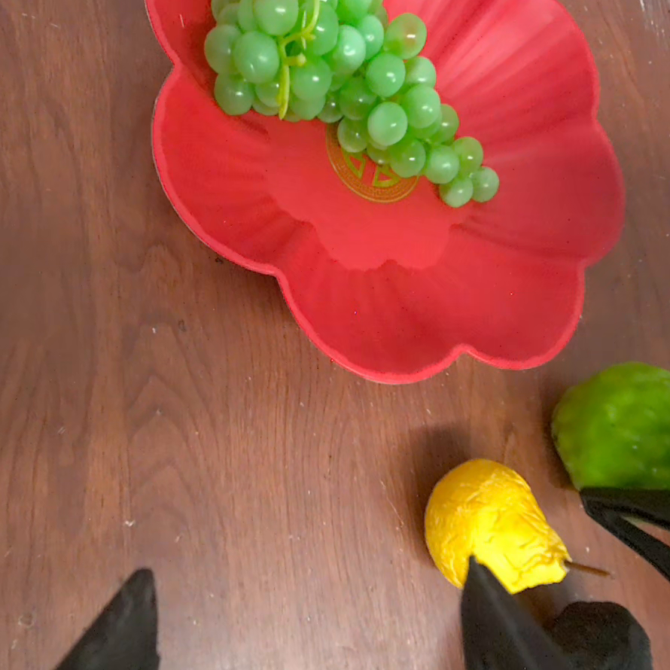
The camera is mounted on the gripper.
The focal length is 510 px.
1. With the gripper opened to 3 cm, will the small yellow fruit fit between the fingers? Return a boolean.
false
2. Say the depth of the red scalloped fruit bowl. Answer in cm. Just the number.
26.6
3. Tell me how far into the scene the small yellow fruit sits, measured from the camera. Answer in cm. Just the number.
21.3
